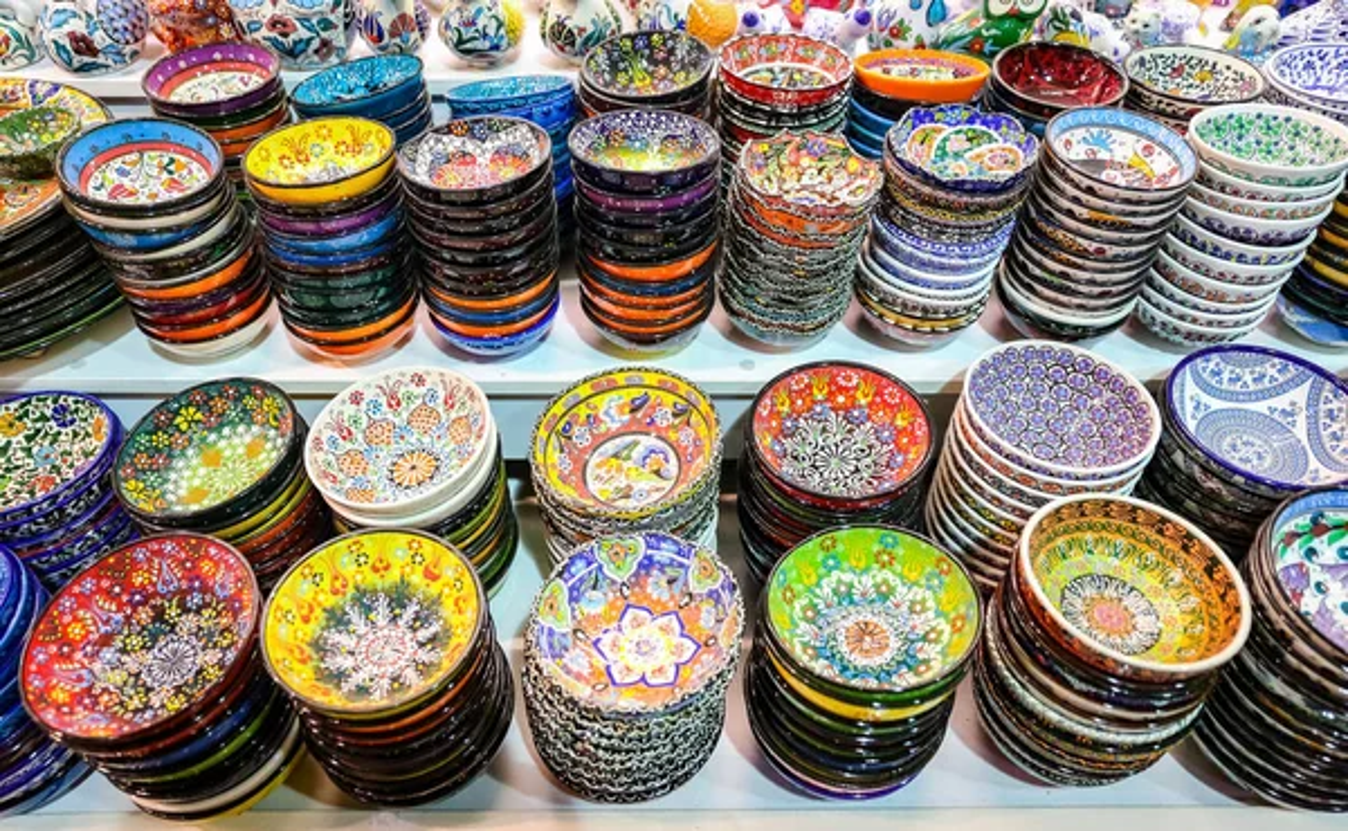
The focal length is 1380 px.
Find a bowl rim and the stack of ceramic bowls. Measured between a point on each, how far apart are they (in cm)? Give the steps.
Bowl rim: at (1108, 650), depth: about 87.9 cm
Stack of ceramic bowls: at (1106, 638), depth: about 99.4 cm
Difference across the image: about 3.6 cm
Depth difference = 99.4 - 87.9 = 11.5 cm
Straight-line distance = sqrt(difference across the image^2 + depth difference^2) = sqrt(3.6^2 + 11.5^2) = 12.1 cm
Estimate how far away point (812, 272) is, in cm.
105.3
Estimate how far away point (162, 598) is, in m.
0.99
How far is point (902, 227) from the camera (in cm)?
106.5
